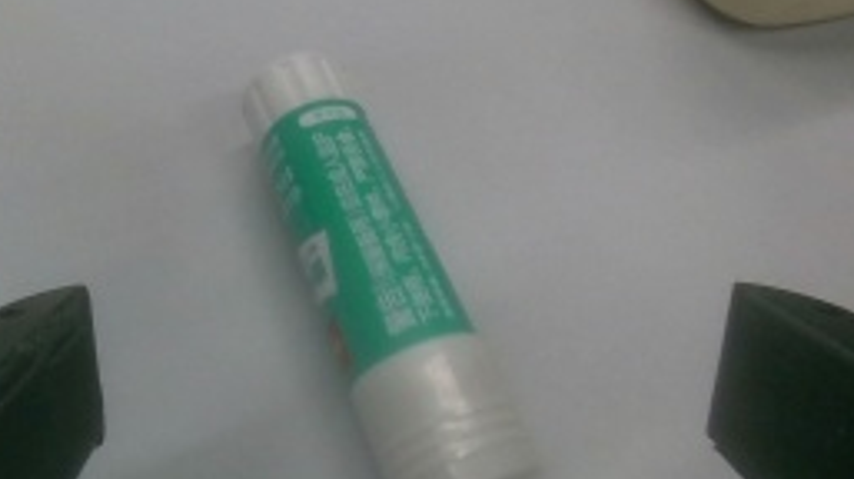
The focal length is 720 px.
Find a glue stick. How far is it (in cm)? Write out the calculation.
Location: (387, 281)
Edges: (321, 309), (437, 259)
Size in the image = √((437 − 321)² + (309 − 259)²) = 126 px
Real size ≈ 2.3 cm
Distance = focal length × real size ÷ size in the image = 720 × 2.3 ÷ 126 = 13.1 cm
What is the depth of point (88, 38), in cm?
18.3
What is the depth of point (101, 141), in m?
0.167
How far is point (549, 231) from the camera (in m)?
0.170
